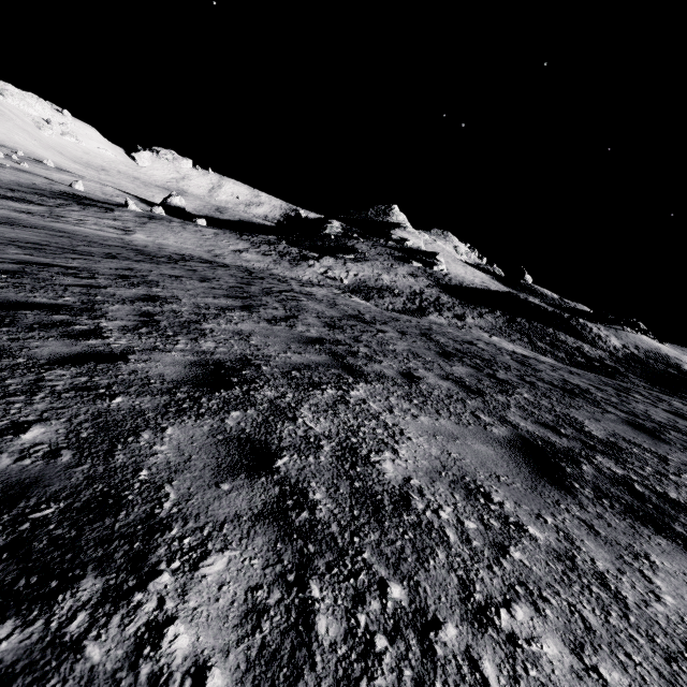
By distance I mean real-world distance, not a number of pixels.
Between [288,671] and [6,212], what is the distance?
24582 mm

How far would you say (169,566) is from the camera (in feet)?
3.53

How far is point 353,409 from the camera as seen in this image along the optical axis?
124 inches

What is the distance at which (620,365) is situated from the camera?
23734 millimetres

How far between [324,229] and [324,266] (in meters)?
32.4

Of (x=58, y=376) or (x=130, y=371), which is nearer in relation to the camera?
(x=58, y=376)

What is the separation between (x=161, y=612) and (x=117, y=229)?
94.0 feet

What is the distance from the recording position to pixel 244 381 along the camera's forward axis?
10.5ft

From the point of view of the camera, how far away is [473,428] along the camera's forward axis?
368cm

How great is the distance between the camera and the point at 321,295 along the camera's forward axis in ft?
56.9

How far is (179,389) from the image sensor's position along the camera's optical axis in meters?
2.65

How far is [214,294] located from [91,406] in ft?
24.1

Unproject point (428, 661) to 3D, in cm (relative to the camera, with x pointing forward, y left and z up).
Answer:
(101, -25, -93)

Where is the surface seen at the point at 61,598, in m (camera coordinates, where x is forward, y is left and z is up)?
(0.91, 0.75, -0.68)

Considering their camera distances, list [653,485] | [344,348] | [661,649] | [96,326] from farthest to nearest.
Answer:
[344,348] → [96,326] → [653,485] → [661,649]

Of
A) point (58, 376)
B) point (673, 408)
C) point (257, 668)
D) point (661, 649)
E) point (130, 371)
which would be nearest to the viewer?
point (257, 668)

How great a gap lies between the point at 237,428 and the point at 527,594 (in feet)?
5.53

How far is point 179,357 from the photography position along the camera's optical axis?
3.55m

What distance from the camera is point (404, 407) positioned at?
373cm

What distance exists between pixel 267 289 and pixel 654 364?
97.3ft

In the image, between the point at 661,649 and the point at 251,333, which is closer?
the point at 661,649

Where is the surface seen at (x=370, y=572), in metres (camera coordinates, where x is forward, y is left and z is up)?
(1.28, -0.10, -0.86)

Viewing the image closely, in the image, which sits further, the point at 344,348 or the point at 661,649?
the point at 344,348
